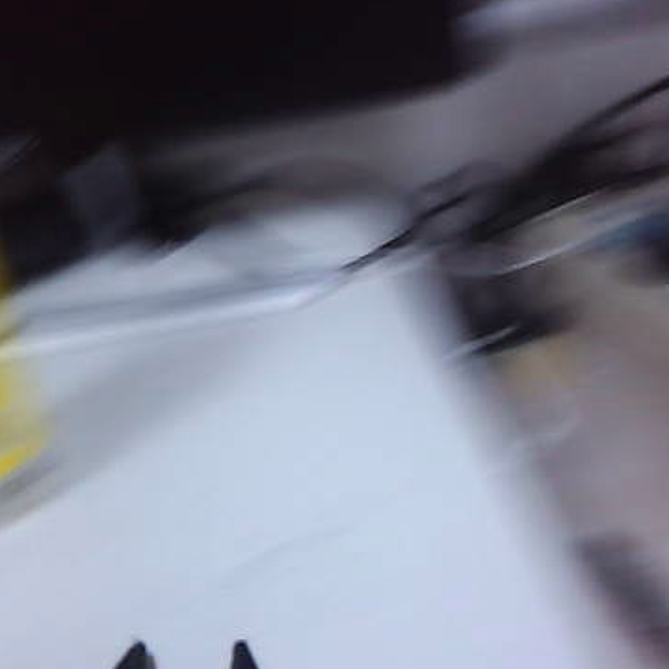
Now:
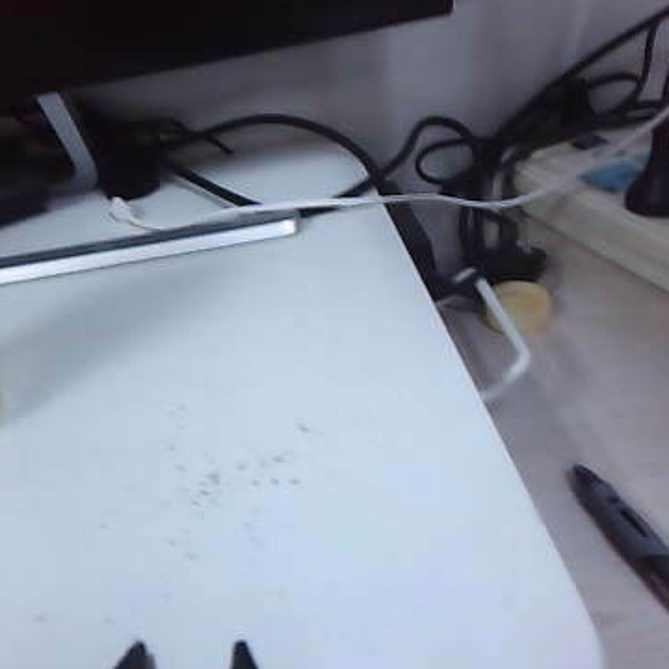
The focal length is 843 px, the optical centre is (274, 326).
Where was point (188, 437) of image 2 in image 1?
[228, 517]
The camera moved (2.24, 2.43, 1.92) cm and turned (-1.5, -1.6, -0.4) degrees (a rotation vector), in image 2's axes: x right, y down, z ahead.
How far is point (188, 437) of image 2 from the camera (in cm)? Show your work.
Match in image 1: (228, 517)
Lens distortion: small
Corrected for the turn = (228, 517) rotated by (1.5, 1.6, 0.4) degrees = (251, 493)
Disparity in x = 251 - 188 = 63 px
Pixels from centre = 251 - 274 = -23 px
Depth = (focal length * move right - pixels from centre * move ahead) / disparity = (843 * 2.24 - (-23) * 1.92) / 63 = (1888.32 - (-44.16)) / 63 = 1932.48 / 63 = 30.7 cm
